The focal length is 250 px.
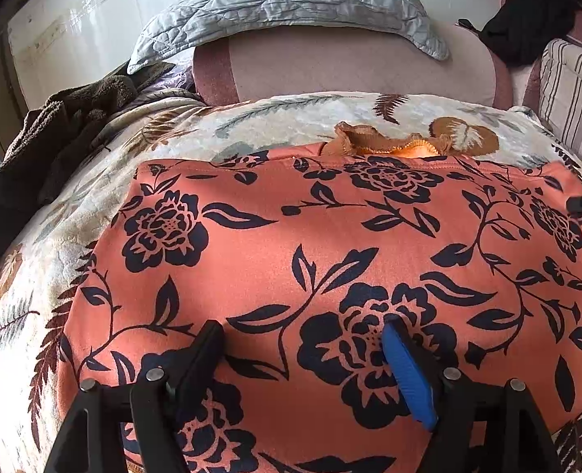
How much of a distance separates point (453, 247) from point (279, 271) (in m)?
0.098

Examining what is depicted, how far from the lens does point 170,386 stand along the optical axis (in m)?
0.064

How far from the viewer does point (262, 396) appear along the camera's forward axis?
88mm

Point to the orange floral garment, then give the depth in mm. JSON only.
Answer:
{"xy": [343, 242], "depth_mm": 128}

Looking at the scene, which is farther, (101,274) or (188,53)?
(188,53)

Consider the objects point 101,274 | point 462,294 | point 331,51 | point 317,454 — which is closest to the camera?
point 317,454

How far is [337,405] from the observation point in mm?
82

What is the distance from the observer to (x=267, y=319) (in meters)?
0.111

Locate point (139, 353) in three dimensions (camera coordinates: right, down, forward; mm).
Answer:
(-79, 58, 101)

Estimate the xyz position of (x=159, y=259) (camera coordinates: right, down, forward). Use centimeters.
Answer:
(-8.1, 1.3, 13.9)

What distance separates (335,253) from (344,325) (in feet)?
0.120

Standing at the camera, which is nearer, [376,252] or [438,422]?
[438,422]

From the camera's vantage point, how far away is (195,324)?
0.113 metres

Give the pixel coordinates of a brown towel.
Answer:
(56,148)

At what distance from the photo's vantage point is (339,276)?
11.8 cm

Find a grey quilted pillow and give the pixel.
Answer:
(285, 7)

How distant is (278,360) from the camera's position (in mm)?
98

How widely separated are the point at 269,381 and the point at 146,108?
21.08 inches

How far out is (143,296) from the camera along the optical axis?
0.123 meters

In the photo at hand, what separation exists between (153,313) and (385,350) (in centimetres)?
11.8
